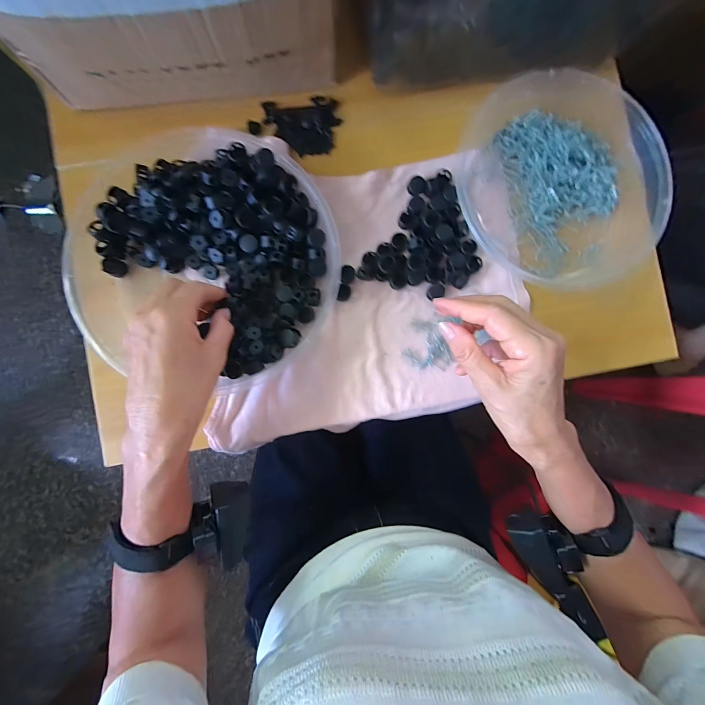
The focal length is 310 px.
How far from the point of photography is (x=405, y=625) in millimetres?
217

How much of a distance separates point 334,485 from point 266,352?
248 millimetres

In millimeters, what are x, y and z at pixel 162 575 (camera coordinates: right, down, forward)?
(-148, 174, 239)

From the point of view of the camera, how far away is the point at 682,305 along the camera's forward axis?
2.592 feet

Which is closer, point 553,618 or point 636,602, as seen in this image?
point 553,618

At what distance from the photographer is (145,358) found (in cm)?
21.0

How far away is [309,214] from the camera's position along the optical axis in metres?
0.277

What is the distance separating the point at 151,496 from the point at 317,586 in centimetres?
20.3

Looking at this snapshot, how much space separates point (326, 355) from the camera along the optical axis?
304mm

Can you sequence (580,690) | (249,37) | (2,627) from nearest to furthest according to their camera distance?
(580,690) → (249,37) → (2,627)

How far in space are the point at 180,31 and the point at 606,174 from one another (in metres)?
0.397

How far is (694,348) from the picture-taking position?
2.614 feet

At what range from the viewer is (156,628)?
0.236m

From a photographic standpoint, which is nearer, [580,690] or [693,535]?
[580,690]

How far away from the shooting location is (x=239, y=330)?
29.2 centimetres

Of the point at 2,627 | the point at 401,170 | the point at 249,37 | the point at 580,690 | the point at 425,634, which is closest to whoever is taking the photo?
the point at 580,690

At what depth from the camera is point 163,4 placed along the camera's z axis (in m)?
0.211

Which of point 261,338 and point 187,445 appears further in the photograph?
point 261,338

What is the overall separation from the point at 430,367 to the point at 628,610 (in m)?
0.252

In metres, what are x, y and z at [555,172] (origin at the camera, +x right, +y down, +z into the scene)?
(0.203, -0.180, 0.306)

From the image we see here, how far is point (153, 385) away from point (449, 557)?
0.976 feet

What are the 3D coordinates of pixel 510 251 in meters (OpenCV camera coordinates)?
(0.162, -0.103, 0.314)

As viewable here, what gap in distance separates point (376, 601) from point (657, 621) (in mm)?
224
